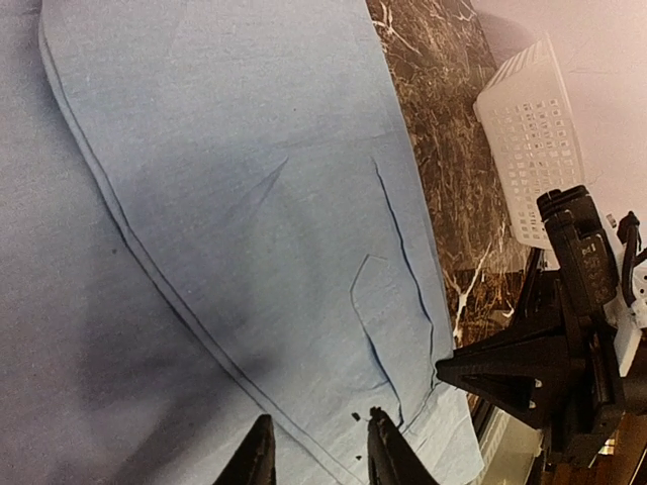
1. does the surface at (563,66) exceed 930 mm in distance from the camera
No
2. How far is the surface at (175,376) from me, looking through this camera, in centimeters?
9.7 cm
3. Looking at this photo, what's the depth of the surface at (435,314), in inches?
8.3 in
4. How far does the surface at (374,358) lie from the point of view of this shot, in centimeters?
16.4 cm
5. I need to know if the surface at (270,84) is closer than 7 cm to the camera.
No
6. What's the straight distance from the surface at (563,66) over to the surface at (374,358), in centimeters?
63.8 cm
